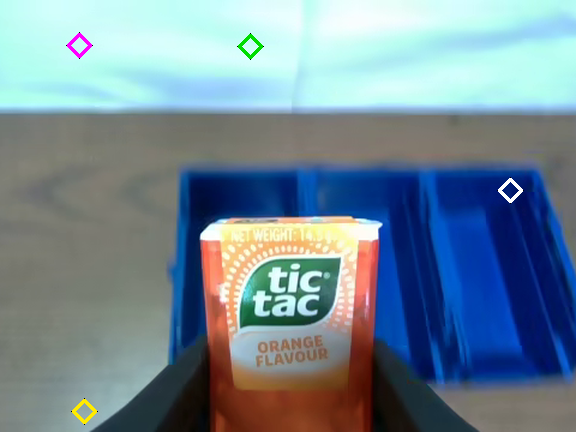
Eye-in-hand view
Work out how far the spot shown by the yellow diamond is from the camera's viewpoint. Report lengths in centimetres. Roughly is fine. Approximately 30cm.
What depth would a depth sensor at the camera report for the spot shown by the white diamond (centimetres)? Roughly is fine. 34cm.
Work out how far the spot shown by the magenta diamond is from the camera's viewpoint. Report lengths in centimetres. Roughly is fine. The depth is 33cm.
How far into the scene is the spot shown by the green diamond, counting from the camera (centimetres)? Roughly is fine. Roughly 33cm from the viewpoint.
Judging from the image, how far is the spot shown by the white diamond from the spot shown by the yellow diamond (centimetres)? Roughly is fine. That's roughly 39cm.
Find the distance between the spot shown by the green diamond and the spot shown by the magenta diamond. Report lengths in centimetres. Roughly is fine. Around 15cm, point to point.
